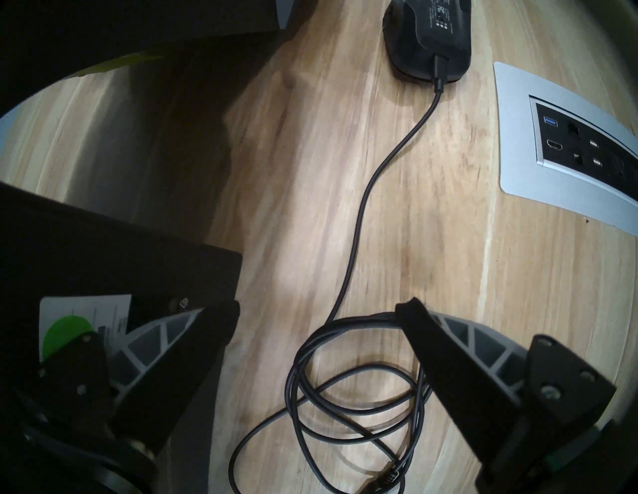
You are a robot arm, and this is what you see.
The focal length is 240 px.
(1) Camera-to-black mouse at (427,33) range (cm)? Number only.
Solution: 13.4
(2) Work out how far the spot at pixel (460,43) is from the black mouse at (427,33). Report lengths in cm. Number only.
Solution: 2.5
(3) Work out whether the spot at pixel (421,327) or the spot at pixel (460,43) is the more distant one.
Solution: spot at pixel (460,43)
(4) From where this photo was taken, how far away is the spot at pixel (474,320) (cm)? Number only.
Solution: 14.0
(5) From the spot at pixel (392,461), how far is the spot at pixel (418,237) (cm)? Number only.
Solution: 14.6
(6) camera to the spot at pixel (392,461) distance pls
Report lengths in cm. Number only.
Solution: 13.1
